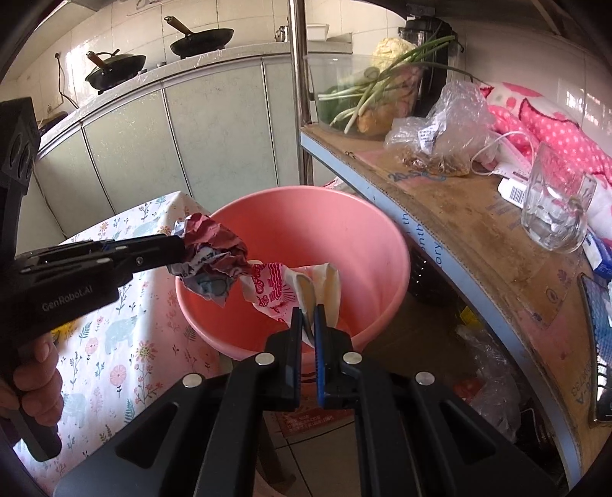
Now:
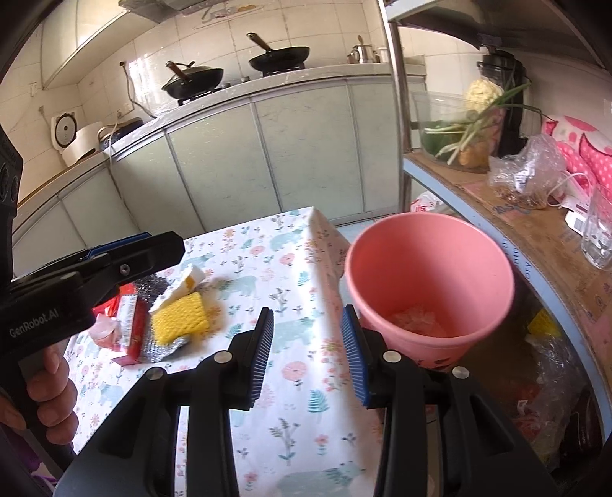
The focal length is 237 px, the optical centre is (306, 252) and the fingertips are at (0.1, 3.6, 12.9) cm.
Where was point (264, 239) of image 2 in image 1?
[129, 231]
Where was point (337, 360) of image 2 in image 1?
[147, 368]
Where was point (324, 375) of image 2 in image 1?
[135, 384]
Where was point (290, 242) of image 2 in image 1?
[148, 232]
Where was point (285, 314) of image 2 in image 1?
[122, 311]
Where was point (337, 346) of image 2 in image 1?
[151, 351]
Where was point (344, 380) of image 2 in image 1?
[149, 392]
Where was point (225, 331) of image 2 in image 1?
[79, 331]
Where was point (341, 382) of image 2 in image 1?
[146, 394]
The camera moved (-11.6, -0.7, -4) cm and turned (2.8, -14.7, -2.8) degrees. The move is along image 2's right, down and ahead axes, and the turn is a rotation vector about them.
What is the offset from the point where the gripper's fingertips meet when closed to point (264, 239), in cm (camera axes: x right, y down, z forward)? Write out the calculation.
In image 1: (129, 231)
Lens distortion: too large to triangulate
Depth by eye ≈ 37.9 cm
Right of the camera = (x − centre x) × depth ÷ focal length = (264 − 306) × 37.9 ÷ 237 = -6.7 cm
Down from the camera = (y − centre y) × depth ÷ focal length = (239 − 252) × 37.9 ÷ 237 = -2.1 cm
From the fingertips = (right, down, depth) − fingertips = (-6.7, -2.1, 37.9) − (0.1, 3.6, 12.9) = (-6.8, -5.7, 25.0) cm
Between the fingers? no
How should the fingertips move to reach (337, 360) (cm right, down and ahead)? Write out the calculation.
In image 1: (147, 368)
Lens distortion: too large to triangulate
Depth by eye ≈ 19.5 cm
Right of the camera ≈ 2.8 cm
Down from the camera ≈ 9.7 cm
From the fingertips = (right, down, depth) − fingertips = (2.8, 9.7, 19.5) − (0.1, 3.6, 12.9) = (2.7, 6.1, 6.6) cm
Between the fingers? no
